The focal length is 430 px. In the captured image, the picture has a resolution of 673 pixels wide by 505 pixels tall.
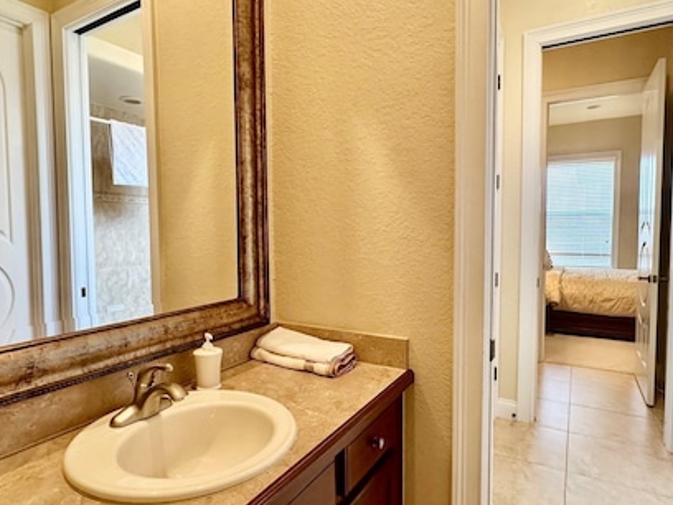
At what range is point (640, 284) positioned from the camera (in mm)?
3374

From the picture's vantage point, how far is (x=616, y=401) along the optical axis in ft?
10.0

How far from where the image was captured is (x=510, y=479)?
7.09 ft

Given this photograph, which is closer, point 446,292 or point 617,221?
point 446,292

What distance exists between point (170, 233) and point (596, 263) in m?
6.87

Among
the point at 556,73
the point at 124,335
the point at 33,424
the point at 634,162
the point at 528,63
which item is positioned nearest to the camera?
the point at 33,424

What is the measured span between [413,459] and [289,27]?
1.51 meters

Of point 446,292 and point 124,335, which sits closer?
point 124,335

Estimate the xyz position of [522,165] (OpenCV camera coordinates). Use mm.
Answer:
(1123, -528, 2685)

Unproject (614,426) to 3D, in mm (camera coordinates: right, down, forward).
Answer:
(1681, 1059, 2692)

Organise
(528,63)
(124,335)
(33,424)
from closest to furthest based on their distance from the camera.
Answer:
(33,424)
(124,335)
(528,63)

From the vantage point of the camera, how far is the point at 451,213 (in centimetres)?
128

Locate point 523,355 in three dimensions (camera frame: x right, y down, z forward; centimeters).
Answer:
(116, 64, 274)

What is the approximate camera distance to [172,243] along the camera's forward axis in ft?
4.27

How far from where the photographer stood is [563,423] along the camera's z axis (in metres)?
2.74

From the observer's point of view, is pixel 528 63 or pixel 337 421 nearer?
pixel 337 421

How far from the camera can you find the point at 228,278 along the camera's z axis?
1.43m

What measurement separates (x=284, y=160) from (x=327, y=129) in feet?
0.65

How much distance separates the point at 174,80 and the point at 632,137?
22.1 feet

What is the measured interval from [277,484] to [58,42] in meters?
1.09

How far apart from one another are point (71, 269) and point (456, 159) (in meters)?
1.06

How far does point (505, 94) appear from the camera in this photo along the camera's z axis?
2.70 m

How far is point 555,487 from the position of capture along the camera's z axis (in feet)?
6.86
